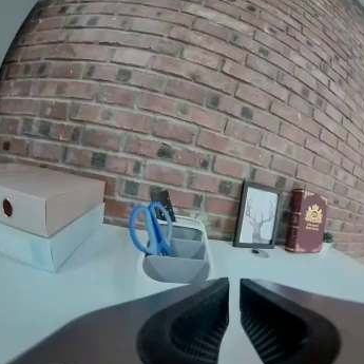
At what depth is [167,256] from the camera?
22.4cm

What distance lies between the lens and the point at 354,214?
0.51 m

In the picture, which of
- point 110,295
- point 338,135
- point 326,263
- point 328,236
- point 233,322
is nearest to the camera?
point 233,322

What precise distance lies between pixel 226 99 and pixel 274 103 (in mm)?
165

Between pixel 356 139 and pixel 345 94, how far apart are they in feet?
0.73

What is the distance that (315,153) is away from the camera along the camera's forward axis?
46.3cm

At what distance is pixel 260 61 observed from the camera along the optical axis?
1.387 ft

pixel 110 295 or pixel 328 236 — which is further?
pixel 328 236

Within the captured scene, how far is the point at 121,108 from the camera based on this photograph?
0.43 m

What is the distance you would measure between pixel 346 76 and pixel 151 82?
848 millimetres

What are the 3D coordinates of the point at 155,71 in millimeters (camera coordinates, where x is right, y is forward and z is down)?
(-89, 424, -308)

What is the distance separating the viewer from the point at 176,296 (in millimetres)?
74

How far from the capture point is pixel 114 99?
1.416ft

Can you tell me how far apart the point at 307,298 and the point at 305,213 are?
512mm

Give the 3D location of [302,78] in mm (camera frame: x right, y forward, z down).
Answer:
(406, 430, -406)

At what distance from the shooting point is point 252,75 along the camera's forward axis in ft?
1.41

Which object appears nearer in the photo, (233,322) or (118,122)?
(233,322)
